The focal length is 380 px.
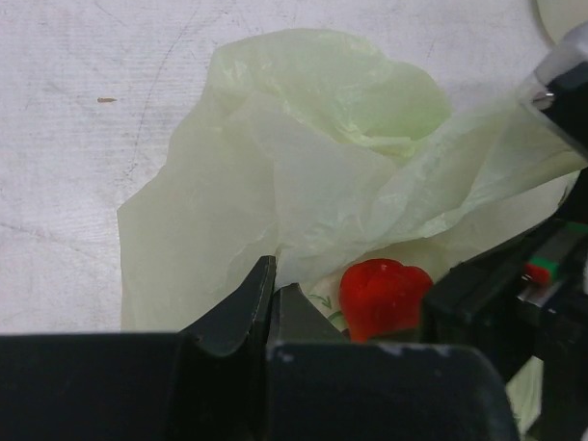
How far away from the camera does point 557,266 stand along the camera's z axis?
113 millimetres

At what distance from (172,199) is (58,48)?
141 millimetres

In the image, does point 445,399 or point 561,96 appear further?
point 561,96

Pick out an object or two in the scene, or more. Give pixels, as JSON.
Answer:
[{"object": "small red fruit", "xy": [386, 296]}, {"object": "plastic bag", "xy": [300, 173]}]

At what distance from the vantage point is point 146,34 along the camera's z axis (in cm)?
28.0

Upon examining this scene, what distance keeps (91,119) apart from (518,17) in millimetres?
377

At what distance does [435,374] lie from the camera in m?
0.031

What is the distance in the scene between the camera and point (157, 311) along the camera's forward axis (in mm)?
247

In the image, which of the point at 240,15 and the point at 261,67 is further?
the point at 240,15

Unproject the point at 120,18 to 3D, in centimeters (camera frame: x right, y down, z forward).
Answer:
(-12.9, -15.0, 27.8)

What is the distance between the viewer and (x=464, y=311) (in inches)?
4.17

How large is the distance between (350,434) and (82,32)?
0.328m

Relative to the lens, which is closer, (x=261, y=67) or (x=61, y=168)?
(x=261, y=67)

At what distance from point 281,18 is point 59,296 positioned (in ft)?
0.865

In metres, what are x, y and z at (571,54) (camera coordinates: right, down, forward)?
(0.070, -0.042, 0.096)

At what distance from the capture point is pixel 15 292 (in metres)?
0.241

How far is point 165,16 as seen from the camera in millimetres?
285

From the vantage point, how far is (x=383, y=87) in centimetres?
23.7
